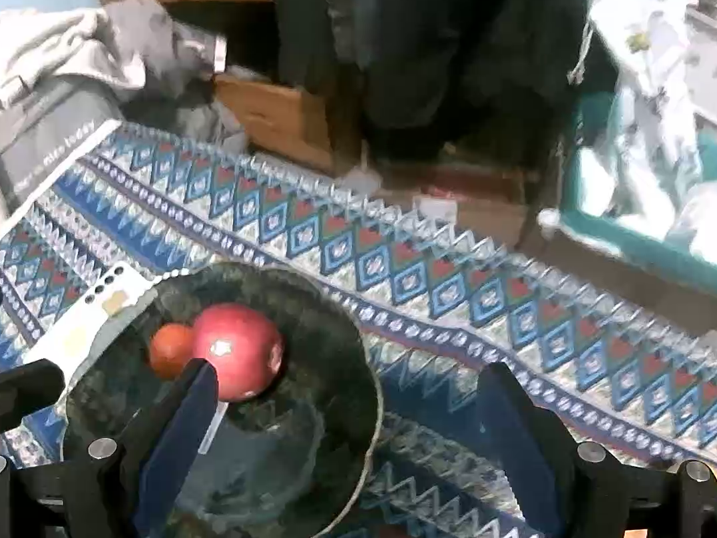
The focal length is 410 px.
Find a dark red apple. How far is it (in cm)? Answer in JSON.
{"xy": [238, 340], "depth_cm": 26.9}
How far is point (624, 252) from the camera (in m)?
0.395
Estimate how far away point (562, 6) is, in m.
0.372
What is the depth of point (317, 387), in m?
0.290
